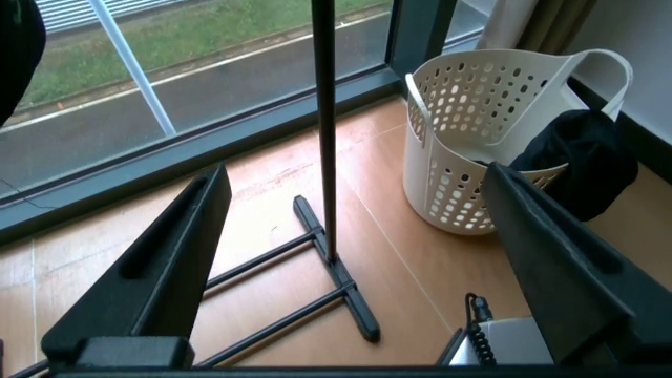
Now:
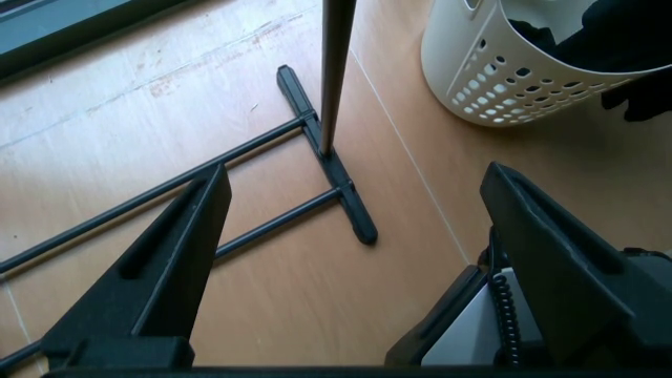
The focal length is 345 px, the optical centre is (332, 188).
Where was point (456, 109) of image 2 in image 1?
[435, 221]
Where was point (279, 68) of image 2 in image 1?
[295, 198]
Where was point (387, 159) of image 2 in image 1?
[384, 265]
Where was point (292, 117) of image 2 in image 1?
[304, 232]
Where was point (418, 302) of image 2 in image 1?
out of view
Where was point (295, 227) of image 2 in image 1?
[309, 325]
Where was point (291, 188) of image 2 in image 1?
[305, 292]
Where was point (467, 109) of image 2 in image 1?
[443, 219]
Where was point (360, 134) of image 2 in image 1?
[360, 247]
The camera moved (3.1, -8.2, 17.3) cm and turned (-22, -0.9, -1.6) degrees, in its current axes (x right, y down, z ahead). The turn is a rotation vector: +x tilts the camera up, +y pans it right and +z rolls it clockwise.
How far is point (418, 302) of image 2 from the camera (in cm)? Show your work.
In image 1: out of view, so can't triangulate
Depth by eye ≈ 66.3 cm
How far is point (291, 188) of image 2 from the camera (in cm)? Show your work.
In image 1: (305, 292)
Lens distortion: small
Without the rotation = (305, 292) rotated by (22, 0.9, 1.6) degrees = (310, 156)
Parallax in y = 156 − 188 = -32 px
Pixels from centre = 156 − 188 = -32 px
Depth = (focal length × move down − pixels from centre × move ahead) / parallax = (345 × (-8.2) − (-32) × 17.3) / (-32) = (-2829 − (-553.6)) / (-32) = -2275.4 / (-32) = 71.1 cm
